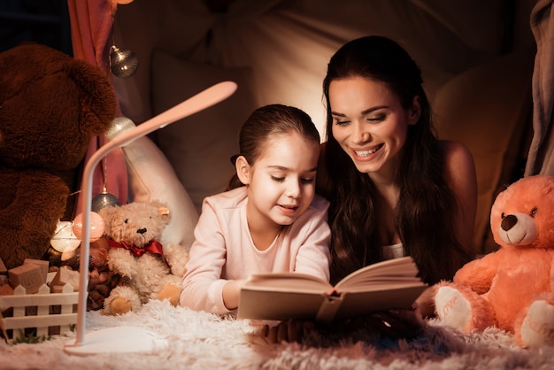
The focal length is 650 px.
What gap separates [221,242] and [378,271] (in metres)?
0.63

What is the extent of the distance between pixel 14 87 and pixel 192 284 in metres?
0.68

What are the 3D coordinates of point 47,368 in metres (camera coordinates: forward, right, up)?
(1.14, -0.40, -0.32)

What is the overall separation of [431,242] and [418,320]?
488mm

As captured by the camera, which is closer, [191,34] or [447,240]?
[447,240]

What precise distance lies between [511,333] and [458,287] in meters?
0.15

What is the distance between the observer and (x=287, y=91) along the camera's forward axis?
96.9 inches

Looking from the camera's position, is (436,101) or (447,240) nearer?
(447,240)

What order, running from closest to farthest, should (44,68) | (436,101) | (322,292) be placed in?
1. (322,292)
2. (44,68)
3. (436,101)

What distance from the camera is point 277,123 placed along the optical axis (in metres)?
1.62

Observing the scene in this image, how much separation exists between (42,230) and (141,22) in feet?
3.03

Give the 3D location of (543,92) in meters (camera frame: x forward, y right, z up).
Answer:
(1.83, 0.75, 0.26)

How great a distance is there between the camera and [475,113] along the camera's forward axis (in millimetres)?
2215

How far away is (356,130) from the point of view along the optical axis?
5.60ft

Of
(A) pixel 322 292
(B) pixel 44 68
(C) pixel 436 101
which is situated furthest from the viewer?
(C) pixel 436 101

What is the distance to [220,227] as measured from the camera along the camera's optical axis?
5.63ft

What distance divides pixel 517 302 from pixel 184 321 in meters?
0.74

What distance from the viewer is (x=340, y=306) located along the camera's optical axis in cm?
119

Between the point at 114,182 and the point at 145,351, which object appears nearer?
the point at 145,351

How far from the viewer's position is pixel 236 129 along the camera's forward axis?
2434 millimetres

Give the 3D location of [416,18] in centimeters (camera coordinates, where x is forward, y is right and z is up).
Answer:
(244, 52, 62)

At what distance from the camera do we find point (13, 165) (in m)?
1.71

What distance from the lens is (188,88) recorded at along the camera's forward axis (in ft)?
7.89
